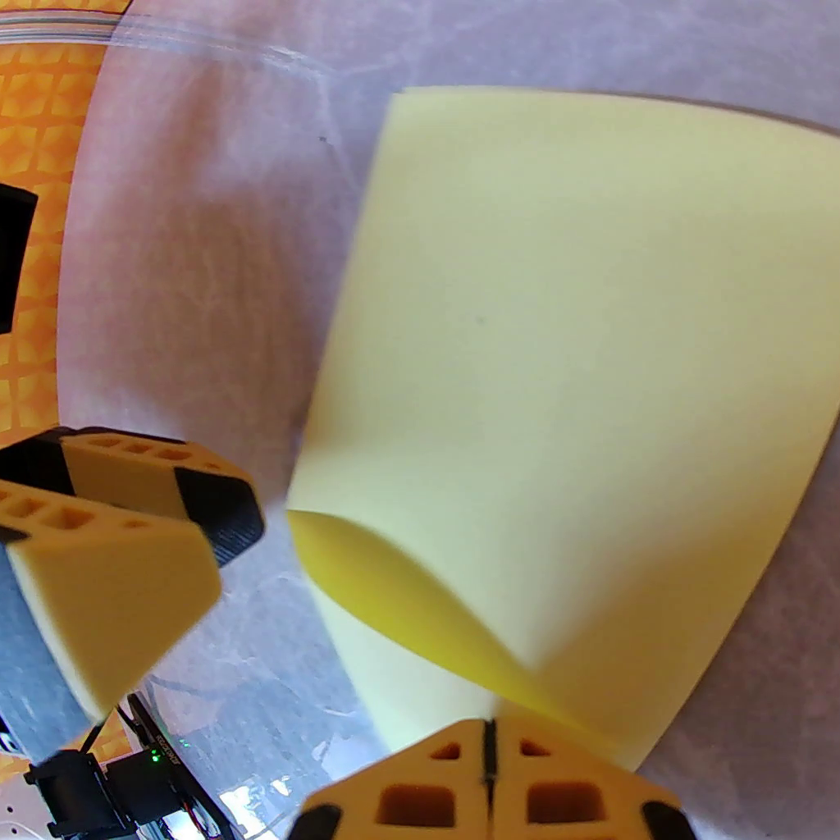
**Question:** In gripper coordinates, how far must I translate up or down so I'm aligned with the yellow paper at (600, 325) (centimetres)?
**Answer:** Up 6.5 cm.

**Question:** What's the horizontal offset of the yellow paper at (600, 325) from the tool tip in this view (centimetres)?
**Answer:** Right 1.6 cm.

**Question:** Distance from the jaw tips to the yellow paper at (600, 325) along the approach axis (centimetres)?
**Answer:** Approximately 2.3 cm.

